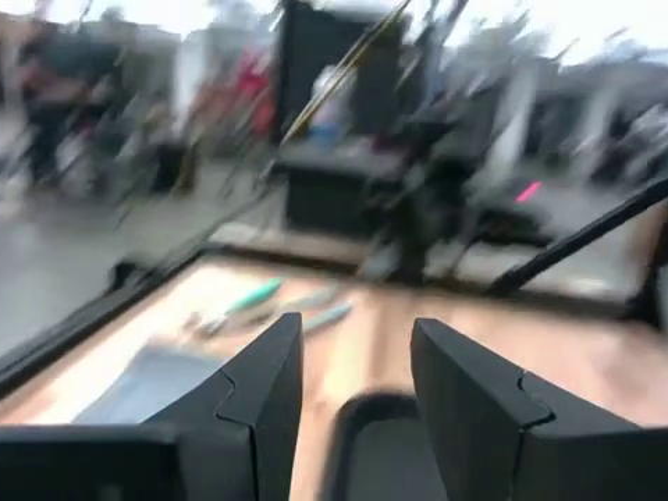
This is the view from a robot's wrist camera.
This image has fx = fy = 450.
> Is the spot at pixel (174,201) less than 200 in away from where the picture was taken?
Yes
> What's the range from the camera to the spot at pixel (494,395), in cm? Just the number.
6.7
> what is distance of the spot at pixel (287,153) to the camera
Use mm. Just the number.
1179
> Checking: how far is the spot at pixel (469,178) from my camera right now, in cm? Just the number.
57.4
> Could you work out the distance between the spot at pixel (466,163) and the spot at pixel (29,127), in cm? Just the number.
413.7
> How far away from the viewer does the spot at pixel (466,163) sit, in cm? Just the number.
55.6
